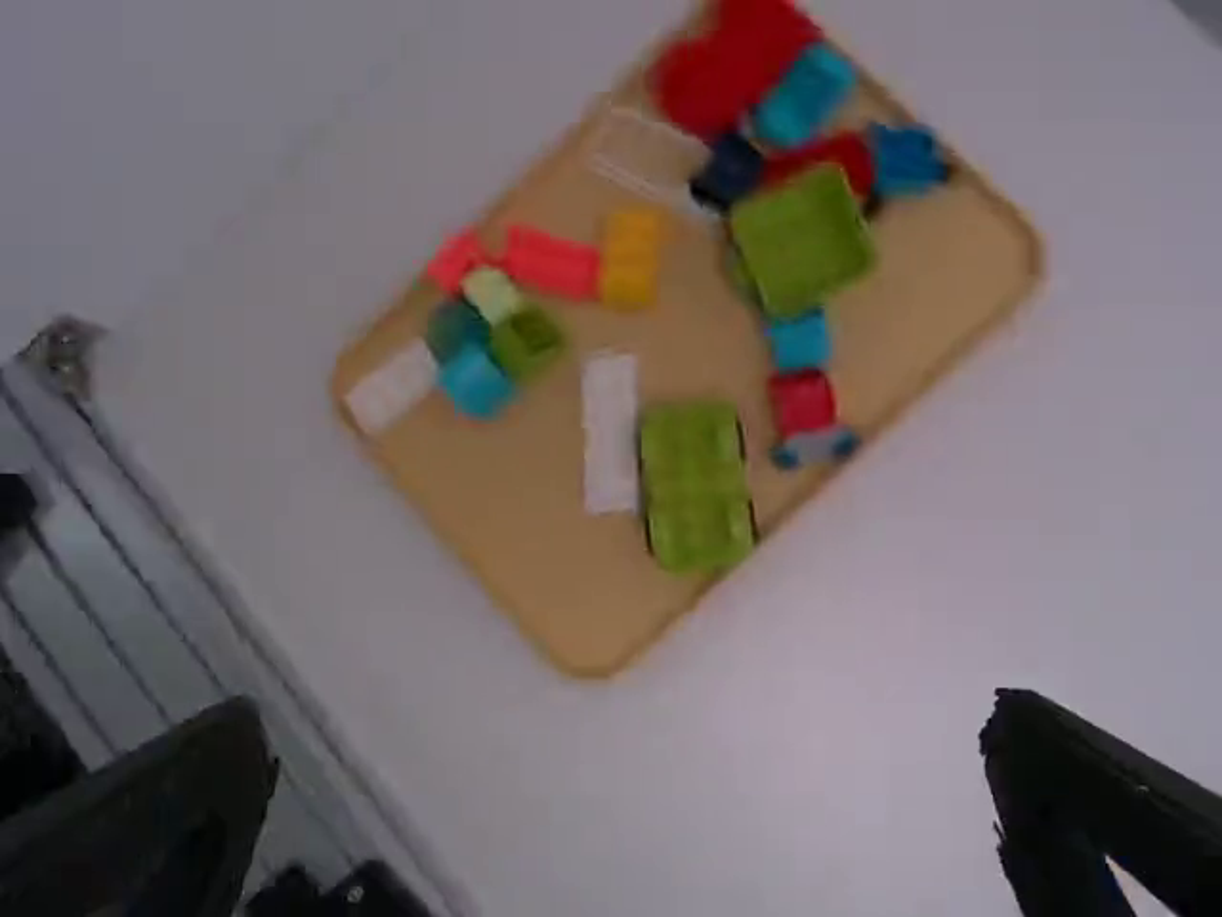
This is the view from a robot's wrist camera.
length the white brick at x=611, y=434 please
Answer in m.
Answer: 0.098 m.
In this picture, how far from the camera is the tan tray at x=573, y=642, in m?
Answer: 0.453 m.
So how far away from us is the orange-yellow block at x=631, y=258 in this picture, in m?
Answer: 0.442 m.
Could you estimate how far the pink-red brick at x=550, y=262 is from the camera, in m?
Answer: 0.456 m.
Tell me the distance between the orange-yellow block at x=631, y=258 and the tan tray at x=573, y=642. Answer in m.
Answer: 0.233 m.
